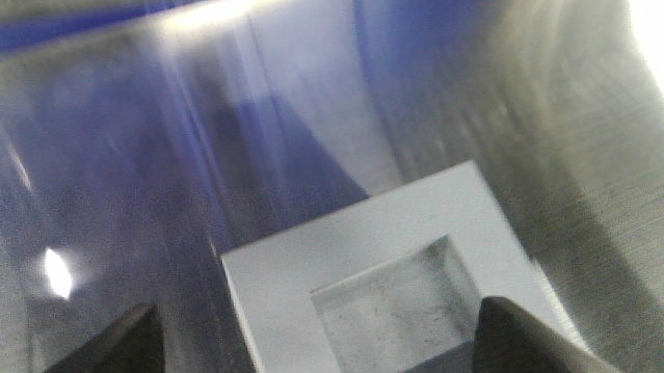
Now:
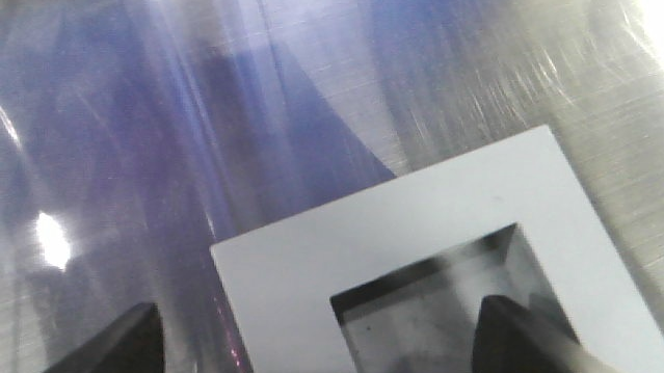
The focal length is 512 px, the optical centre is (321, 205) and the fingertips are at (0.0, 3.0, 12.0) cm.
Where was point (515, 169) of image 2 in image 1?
[448, 194]
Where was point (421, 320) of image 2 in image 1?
[380, 310]
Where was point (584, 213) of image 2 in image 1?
[498, 227]
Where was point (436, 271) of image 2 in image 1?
[393, 272]
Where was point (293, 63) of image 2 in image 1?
[291, 113]
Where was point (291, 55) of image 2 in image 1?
[289, 107]
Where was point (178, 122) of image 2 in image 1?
[189, 161]
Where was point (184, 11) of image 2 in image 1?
[194, 73]
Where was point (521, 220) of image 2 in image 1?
[451, 232]
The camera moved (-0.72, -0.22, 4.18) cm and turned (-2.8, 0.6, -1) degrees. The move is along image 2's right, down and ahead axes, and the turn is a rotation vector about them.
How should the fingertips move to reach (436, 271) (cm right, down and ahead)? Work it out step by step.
In image 1: (393, 272)
Lens distortion: small
Corrected for the turn = (393, 272) rotated by (2.8, -0.6, 1) degrees = (386, 248)
Parallax in x = 386 - 436 = -50 px
Pixels from centre = 386 - 321 = 65 px
Depth = (focal length * move right - pixels from centre * move ahead) / parallax = (512 * (-0.72) - 65 * 4.18) / (-50) = (-368.64 - 271.7) / (-50) = -640.34 / (-50) = 12.8 cm
Right of the camera = (x - centre x) * depth / focal length = (436 - 321) * 12.8 / 512 = 2.9 cm
Down from the camera = (y - centre y) * depth / focal length = (271 - 205) * 12.8 / 512 = 1.7 cm
Offset = (right, down, depth) - fingertips = (2.9, 1.7, 12.8) - (0.0, 3.0, 12.0) = (2.9, -1.3, 0.8) cm
Between the fingers? maybe
